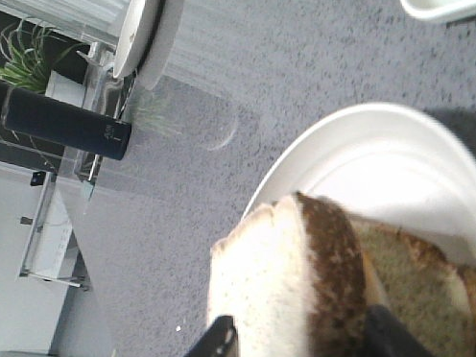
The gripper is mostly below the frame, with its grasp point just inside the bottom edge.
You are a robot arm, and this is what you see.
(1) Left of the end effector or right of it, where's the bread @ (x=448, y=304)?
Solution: I'm going with right.
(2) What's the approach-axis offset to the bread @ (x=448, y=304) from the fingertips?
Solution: 31 mm.
